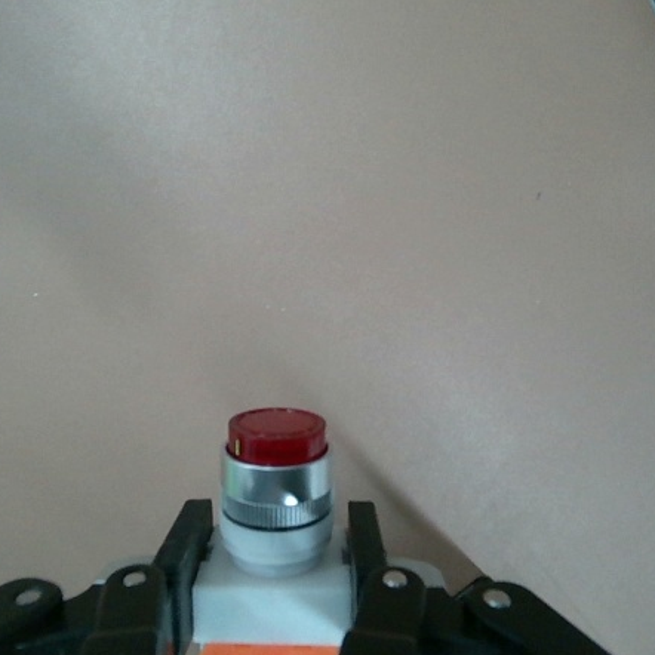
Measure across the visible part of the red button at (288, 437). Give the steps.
Physical size ≈ 2.2 cm
Opposite edges: (228, 437), (325, 437)
Size in pixels = 325 - 228 = 97 px
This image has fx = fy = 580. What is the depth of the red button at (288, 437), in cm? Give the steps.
Depth = focal length × physical size / size in pixels = 580 × 2.2 / 97 = 13.2 cm
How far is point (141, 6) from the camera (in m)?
0.317
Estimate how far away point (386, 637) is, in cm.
9.2
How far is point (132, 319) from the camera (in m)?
0.348
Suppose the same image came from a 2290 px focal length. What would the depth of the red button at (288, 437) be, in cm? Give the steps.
Depth = focal length × physical size / size in pixels = 2290 × 2.2 / 97 = 51.9 cm
